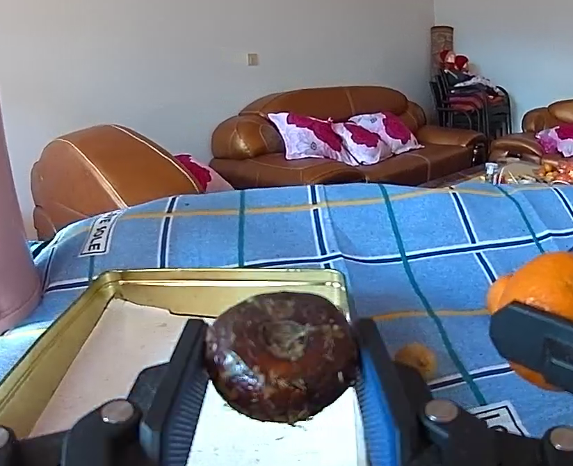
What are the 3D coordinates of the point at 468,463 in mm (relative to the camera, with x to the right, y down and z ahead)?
(32, 41, 63)

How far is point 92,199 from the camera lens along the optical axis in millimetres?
1268

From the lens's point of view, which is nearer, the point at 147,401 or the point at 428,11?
the point at 147,401

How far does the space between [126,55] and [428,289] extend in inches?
96.40

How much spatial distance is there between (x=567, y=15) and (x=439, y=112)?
5.664ft

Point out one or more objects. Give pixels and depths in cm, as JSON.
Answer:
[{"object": "gold tin tray", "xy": [215, 279], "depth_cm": 32.7}]

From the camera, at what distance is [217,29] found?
2599mm

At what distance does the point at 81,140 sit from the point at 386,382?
1.459 metres

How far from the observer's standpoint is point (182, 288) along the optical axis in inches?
13.09

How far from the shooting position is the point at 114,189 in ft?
3.866

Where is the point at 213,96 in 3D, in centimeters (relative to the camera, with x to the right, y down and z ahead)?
(-48.6, -91.4, 271.8)

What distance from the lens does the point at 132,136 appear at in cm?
135.9

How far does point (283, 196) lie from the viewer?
0.461 m

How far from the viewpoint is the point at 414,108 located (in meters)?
3.590

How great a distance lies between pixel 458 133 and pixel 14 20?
3381mm

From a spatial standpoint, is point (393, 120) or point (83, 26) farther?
point (393, 120)

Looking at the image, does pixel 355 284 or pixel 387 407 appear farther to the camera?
pixel 355 284

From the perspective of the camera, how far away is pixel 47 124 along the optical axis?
2.063 meters
